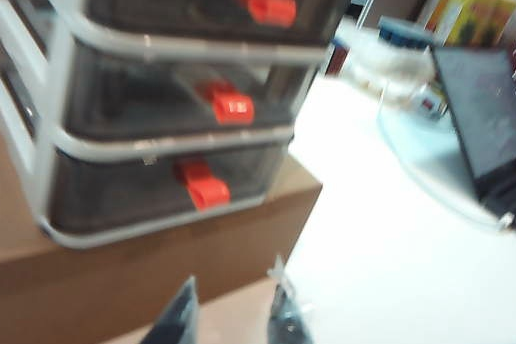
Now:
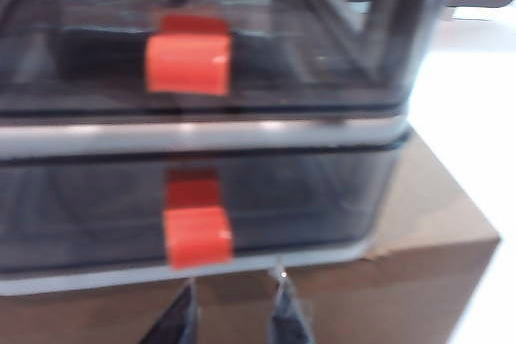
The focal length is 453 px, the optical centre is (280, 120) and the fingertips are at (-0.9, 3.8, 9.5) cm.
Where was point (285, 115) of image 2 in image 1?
[250, 129]
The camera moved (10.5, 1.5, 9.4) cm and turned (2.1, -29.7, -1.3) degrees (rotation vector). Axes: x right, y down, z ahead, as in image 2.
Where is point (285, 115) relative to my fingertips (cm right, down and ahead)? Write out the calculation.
Same point in image 1: (250, 129)
Lens distortion: small
Corrected for the turn = (250, 129) rotated by (-2.1, 29.7, 1.3) degrees = (500, 150)
Shift in x = 500 − 285 = 215 px
Pixels from centre = 500 − 280 = 220 px
Depth = (focal length × move right − pixels from centre × move ahead) ÷ shift = (453 × 10.5 − 220 × 9.4) ÷ 215 = (4756.5 − 2068) ÷ 215 = 2688.5 ÷ 215 = 12.5 cm
Right of the camera = (x − centre x) × depth ÷ focal length = (285 − 280) × 12.5 ÷ 453 = 0.1 cm
Down from the camera = (y − centre y) × depth ÷ focal length = (115 − 120) × 12.5 ÷ 453 = -0.1 cm
From the fingertips = (right, down, depth) − fingertips = (0.1, -0.1, 12.5) − (-0.9, 3.8, 9.5) = (1.0, -3.9, 3.0) cm
Is that point where the fingertips would close? no
